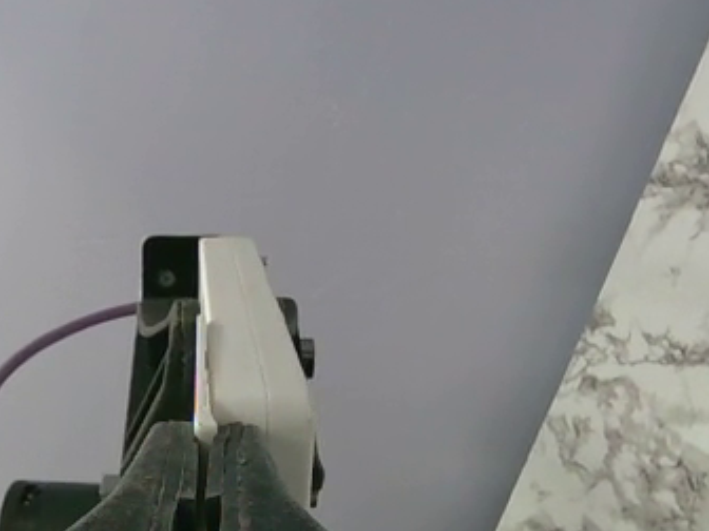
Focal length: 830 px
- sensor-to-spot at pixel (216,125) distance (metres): 0.684
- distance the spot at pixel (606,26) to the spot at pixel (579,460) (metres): 0.363
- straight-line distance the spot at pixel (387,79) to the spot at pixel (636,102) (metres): 0.217
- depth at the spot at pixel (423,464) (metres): 0.754
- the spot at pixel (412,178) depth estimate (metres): 0.723
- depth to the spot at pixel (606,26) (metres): 0.743
